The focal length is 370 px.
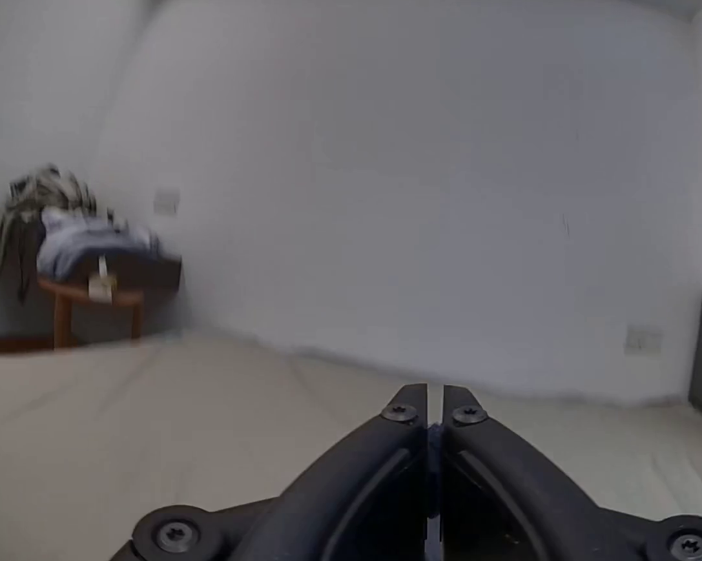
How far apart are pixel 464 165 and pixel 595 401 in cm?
105.7

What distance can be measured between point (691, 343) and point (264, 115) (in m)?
2.11

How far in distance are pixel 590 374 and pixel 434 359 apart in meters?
0.61

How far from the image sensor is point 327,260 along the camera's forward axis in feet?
4.80

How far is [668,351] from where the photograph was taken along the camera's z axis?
1071 mm

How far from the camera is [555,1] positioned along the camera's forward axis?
1157 millimetres

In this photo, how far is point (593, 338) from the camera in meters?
1.17

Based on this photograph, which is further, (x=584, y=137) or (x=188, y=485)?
(x=584, y=137)

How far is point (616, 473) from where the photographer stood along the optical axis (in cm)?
61.0

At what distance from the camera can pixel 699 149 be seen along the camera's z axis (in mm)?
993

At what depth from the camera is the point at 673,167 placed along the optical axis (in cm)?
104.4

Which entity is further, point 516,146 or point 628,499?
point 516,146

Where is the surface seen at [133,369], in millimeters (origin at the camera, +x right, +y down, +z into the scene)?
(-605, 256, 907)

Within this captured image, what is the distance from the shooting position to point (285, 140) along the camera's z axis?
1515mm

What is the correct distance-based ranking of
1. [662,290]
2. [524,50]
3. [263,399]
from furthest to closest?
[524,50] > [662,290] > [263,399]

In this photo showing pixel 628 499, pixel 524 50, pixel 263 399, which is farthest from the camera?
pixel 524 50

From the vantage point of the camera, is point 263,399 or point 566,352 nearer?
point 263,399

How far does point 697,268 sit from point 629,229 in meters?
0.38

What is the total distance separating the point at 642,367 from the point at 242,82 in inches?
85.97

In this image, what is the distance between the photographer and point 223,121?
5.288 ft

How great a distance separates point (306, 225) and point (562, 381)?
1.18m

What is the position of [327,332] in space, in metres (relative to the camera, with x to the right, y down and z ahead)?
(-0.098, 0.205, 1.469)

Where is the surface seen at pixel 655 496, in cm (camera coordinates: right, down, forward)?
(56.3, 47.8, 48.5)
